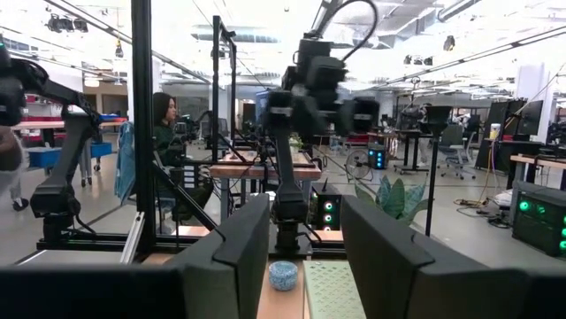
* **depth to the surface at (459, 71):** 4.93 m
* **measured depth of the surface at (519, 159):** 3.10 m
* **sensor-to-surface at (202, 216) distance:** 0.72 m
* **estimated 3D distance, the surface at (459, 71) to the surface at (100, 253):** 5.76 m
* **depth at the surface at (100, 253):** 0.72 m
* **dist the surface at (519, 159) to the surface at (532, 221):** 0.70 m
